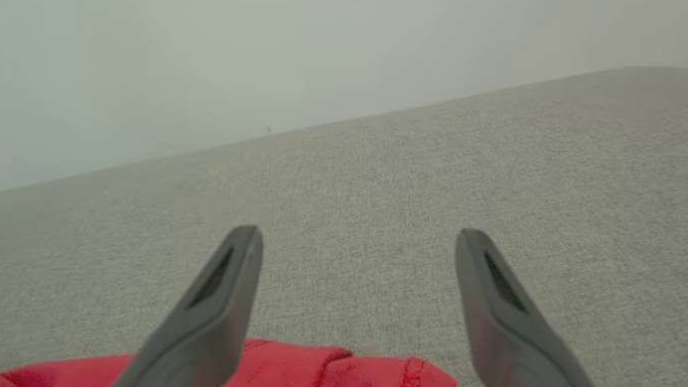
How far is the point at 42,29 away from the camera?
2.106 ft

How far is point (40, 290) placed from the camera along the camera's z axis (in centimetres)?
29.9

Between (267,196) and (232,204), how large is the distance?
24mm

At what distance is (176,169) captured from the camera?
42.0cm

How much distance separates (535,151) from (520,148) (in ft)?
0.033

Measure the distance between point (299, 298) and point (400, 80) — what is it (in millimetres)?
494

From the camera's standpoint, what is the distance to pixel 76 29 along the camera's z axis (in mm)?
642

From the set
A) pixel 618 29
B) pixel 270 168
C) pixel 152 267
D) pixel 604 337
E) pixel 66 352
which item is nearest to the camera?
pixel 604 337

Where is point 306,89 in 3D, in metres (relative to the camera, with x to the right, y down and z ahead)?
(-0.053, -0.146, 0.691)

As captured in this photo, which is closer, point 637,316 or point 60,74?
point 637,316

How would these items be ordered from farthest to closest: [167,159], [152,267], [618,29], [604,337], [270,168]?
[618,29]
[167,159]
[270,168]
[152,267]
[604,337]

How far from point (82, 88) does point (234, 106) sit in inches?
8.16

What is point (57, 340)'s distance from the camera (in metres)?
0.260

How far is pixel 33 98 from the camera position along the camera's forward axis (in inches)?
27.34

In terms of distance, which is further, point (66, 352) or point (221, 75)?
point (221, 75)

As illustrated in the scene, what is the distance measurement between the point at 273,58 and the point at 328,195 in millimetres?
398

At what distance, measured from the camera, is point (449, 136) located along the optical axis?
14.50 inches

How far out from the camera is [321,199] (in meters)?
0.319

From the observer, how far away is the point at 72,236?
1.140ft

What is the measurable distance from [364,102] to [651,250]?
1.674ft

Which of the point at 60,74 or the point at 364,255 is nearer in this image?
the point at 364,255

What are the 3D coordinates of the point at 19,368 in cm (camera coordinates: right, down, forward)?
(-15.0, 8.1, 23.5)

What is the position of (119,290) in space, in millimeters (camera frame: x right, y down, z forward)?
(-125, 54, 282)
